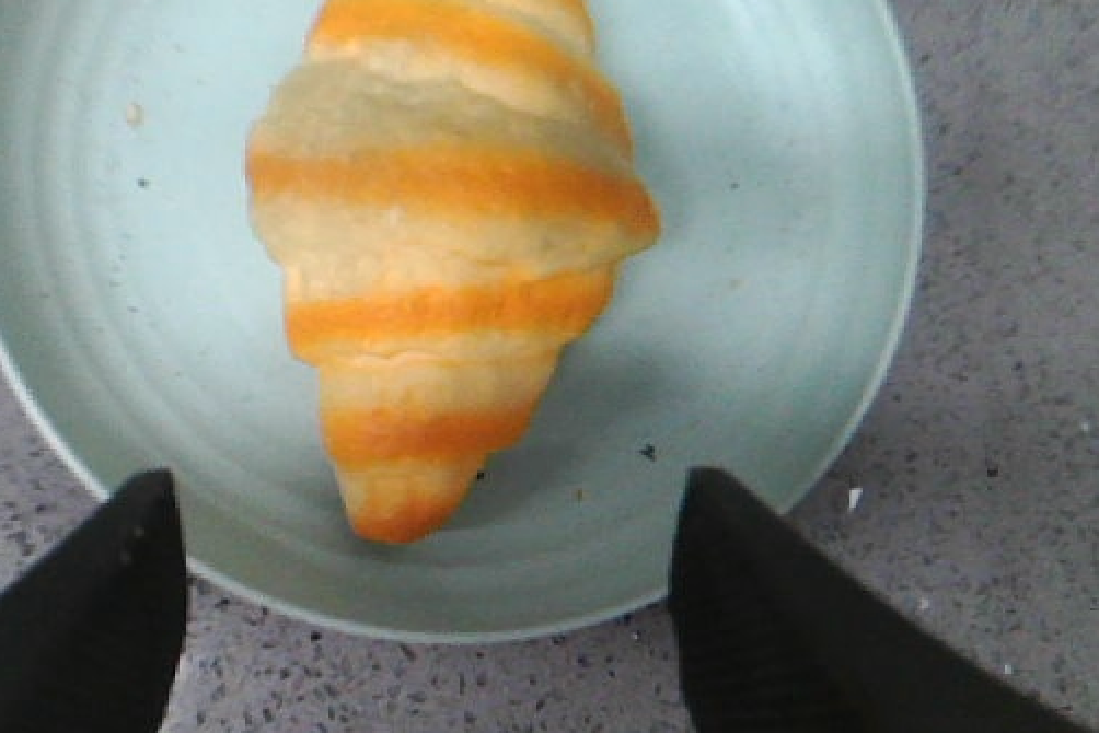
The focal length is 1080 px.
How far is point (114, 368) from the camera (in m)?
0.22
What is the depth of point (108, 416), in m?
0.21
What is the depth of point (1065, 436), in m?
0.26
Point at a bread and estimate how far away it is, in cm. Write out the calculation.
Pixel: (449, 198)
Edges: (257, 233), (622, 110)
Size in the image = √((622 − 257)² + (233 − 110)²) = 385 px
Physical size ≈ 7.6 cm
Distance from the camera = focal length × physical size ÷ size in the image = 1080 × 7.6 ÷ 385 = 21.3 cm
